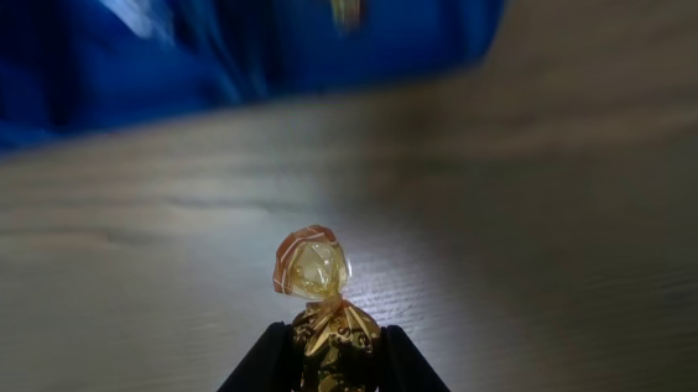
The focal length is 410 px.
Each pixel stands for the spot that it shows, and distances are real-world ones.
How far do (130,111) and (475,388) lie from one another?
0.763 feet

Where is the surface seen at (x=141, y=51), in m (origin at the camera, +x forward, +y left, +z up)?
(0.202, 0.104, 0.073)

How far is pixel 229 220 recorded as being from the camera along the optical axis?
22.3cm

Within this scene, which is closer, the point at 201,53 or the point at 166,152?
the point at 201,53

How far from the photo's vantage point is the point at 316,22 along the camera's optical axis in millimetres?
201

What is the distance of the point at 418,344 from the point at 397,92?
0.138m

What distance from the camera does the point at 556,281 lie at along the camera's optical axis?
0.218 m

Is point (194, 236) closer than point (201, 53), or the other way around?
point (201, 53)

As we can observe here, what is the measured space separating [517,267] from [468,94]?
9.6 cm

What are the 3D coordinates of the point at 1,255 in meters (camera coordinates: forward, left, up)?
(0.230, 0.202, -0.035)

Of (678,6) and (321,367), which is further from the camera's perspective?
(678,6)

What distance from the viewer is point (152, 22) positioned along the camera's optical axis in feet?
0.660

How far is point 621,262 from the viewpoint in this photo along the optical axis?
0.216 meters

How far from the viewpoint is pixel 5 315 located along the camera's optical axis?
9.13 inches

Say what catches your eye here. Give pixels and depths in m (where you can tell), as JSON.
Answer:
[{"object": "blue three-compartment tray", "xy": [98, 87], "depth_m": 0.202}, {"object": "gold-wrapped candy", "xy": [322, 298]}]

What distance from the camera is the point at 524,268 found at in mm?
219

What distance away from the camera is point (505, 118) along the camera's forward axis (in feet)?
0.705

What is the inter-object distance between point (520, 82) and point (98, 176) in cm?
23.6
